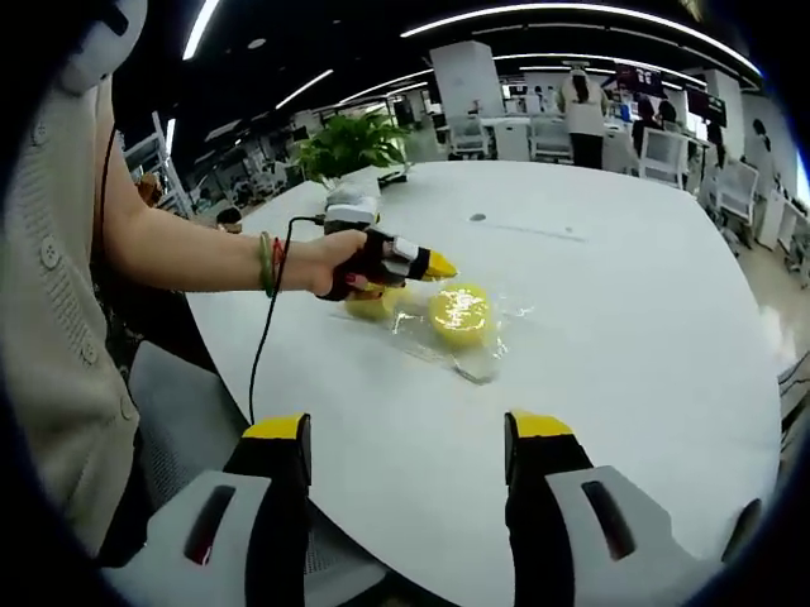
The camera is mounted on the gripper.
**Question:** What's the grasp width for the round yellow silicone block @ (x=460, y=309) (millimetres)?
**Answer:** ~74 millimetres

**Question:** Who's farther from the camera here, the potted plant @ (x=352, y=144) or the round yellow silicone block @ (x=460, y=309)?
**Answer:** the potted plant

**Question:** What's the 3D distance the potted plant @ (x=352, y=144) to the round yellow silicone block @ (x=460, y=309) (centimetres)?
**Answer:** ~66.6 centimetres

